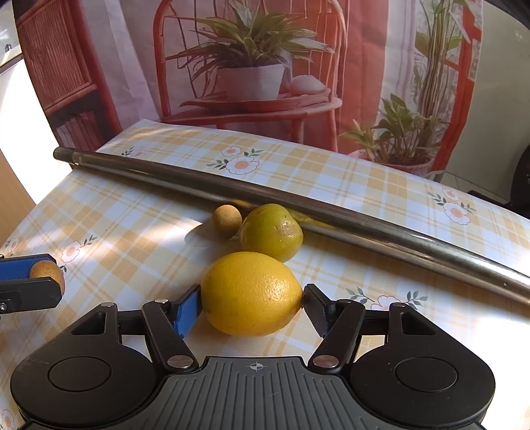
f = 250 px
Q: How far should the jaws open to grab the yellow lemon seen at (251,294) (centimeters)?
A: About 5.5 centimeters.
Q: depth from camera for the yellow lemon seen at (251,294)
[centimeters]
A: Approximately 12.9 centimeters.
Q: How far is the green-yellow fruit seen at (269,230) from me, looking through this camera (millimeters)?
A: Roughly 172 millimeters from the viewpoint.
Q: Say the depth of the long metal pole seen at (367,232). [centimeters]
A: 18.0 centimeters or so.
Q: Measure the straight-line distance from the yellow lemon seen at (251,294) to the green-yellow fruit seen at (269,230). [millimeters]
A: Somewhere around 56 millimeters.
